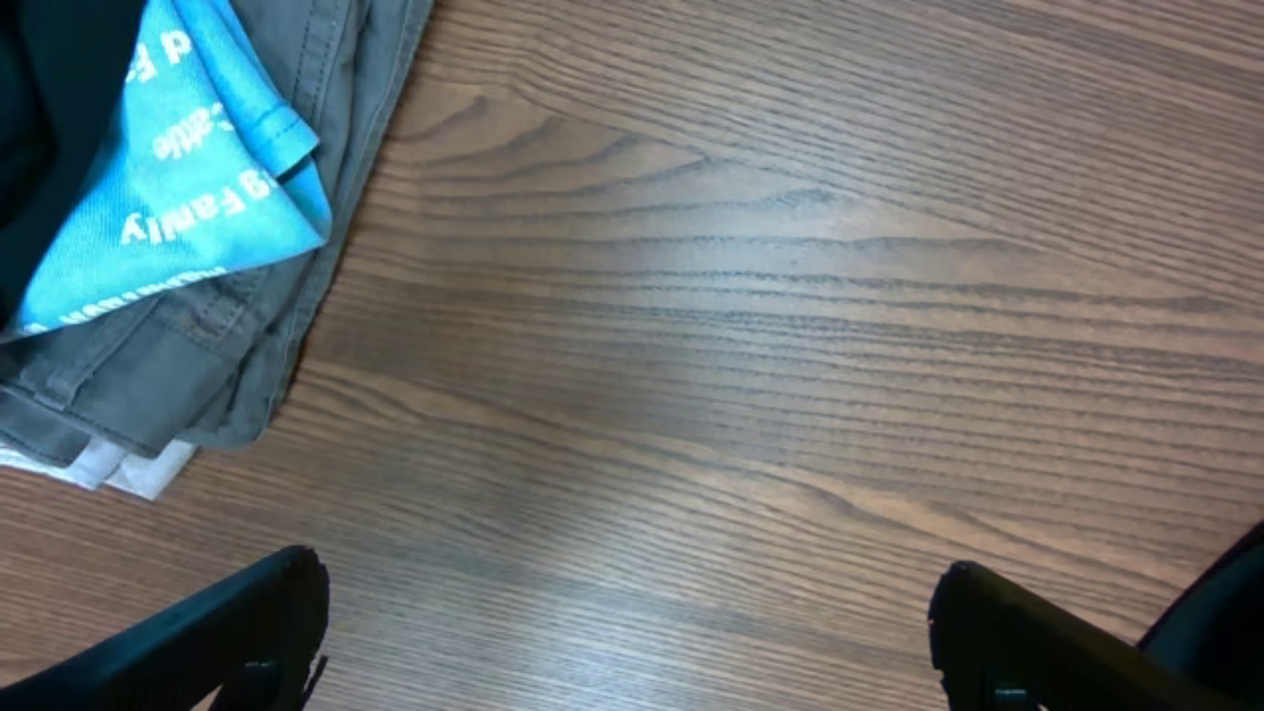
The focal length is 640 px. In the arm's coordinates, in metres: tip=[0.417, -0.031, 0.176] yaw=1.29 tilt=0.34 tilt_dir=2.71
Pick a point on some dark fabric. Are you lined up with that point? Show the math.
Dark fabric: pixel (68, 38)
Going straight down, the gripper lands at: (609, 384)
Offset right in the picture ≈ -0.143 m
Offset up in the picture ≈ 0.105 m
Picture right, in the arm's axes = (cos(yaw), sin(yaw)) = (cos(1.29), sin(1.29)) = (0.277, 0.961)
Picture up, in the arm's axes = (-sin(yaw), cos(yaw)) = (-0.961, 0.277)
Move = offset right × picture right + offset up × picture up = -0.143 × (0.277, 0.961) + 0.105 × (-0.961, 0.277) = (-0.141, -0.108) m
Target = tip + move = (0.417, -0.031) + (-0.141, -0.108) = (0.276, -0.139) m
Length of the move = √((-0.141)² + (-0.108)²) = 0.178 m
Lined up (within 0.02 m)? 0.178 ≥ 0.02, so no
